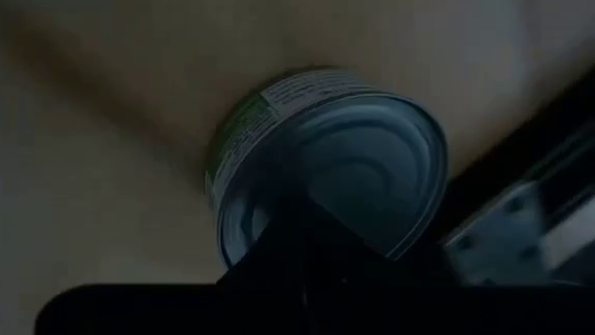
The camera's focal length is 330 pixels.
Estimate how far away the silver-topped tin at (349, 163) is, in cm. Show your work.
Physical size ≈ 9.0 cm
Opposite edges: (205, 174), (446, 157)
Size in the image = √((446 - 205)² + (174 - 157)²) = 242 px
Depth = focal length · physical size / size in the image = 330 · 9.0 / 242 = 12.3 cm
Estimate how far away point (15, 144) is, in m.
0.100
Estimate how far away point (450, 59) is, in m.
0.133
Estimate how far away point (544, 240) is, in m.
0.183
